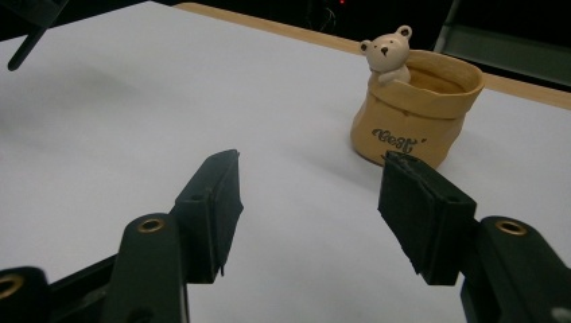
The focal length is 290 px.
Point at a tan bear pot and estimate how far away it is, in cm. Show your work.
Pixel: (410, 117)
Opposite edges: (368, 91), (461, 128)
Size in pixels = √((461 - 368)² + (128 - 91)²) = 100 px
Real size ≈ 7.2 cm
Distance = focal length · real size / size in pixels = 290 · 7.2 / 100 = 20.9 cm
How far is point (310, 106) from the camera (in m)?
0.318
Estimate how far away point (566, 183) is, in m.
0.236
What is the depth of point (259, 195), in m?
0.227
